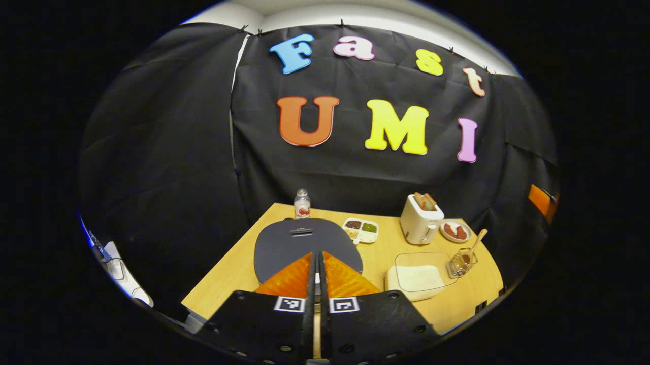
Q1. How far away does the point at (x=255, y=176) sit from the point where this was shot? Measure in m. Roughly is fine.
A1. 0.90 meters

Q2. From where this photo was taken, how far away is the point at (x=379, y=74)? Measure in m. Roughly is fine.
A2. 0.63 meters

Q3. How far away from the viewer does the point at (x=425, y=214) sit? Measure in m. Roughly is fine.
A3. 0.51 meters

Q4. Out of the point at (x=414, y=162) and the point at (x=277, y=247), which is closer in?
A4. the point at (x=277, y=247)

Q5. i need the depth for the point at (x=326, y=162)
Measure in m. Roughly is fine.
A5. 0.83 meters

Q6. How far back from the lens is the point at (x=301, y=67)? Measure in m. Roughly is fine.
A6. 0.66 meters

